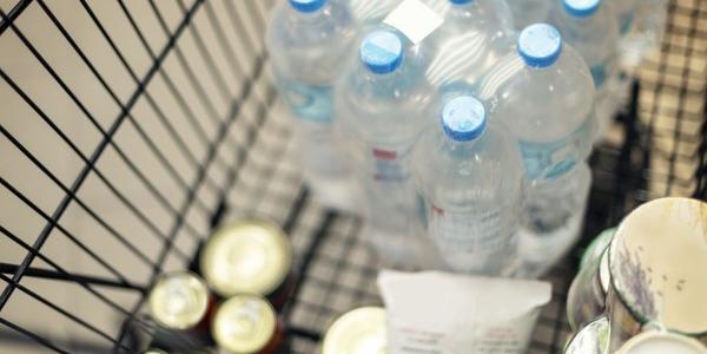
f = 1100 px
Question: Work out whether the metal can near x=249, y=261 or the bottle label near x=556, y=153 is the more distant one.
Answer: the metal can

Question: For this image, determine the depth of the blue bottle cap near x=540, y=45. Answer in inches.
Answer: roughly 30 in

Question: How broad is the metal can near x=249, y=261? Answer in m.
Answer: roughly 0.07 m

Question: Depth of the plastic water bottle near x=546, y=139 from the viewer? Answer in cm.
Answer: roughly 81 cm

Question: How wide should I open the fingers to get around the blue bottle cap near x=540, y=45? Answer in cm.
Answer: roughly 3 cm

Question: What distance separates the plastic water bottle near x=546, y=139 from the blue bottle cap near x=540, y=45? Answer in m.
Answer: roughly 0.08 m

